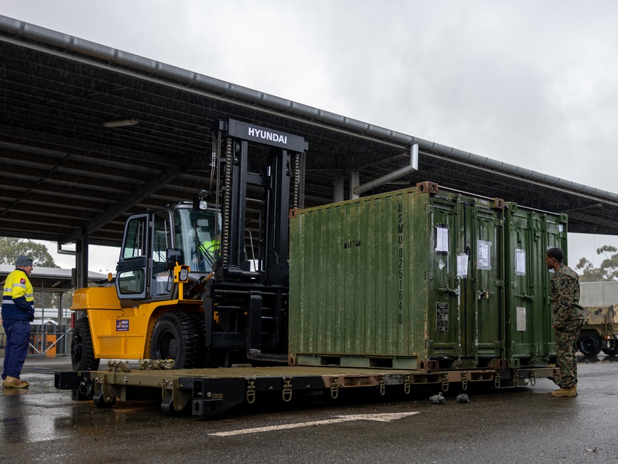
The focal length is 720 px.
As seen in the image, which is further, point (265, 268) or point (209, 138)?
point (209, 138)

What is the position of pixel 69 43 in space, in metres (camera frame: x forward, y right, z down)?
(10.60, -3.51, -2.76)

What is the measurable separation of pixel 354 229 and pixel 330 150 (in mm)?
6945

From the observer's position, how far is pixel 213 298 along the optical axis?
32.2 feet

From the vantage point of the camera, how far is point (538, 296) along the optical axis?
10.4 meters

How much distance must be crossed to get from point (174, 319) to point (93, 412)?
2881mm

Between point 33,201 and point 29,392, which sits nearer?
point 29,392

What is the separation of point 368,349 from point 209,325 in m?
2.16

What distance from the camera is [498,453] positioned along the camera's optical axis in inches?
191

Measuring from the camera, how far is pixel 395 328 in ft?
29.1

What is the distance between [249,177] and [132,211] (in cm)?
1351

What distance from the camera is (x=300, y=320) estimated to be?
33.4ft

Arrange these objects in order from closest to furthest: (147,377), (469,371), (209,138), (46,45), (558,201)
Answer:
(147,377) < (469,371) < (46,45) < (209,138) < (558,201)

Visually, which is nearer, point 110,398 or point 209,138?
point 110,398

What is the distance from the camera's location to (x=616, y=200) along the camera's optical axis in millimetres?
22141

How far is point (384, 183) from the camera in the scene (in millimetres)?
16693

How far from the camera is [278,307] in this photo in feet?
35.0

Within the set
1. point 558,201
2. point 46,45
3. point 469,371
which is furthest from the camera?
point 558,201

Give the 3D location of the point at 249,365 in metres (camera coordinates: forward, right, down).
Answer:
(11.98, -0.98, 2.21)

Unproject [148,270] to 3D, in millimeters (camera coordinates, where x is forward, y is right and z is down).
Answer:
(11109, -2468, 587)

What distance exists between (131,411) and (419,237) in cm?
385

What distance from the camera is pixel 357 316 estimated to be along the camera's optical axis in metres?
9.43

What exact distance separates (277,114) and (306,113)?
0.56 meters
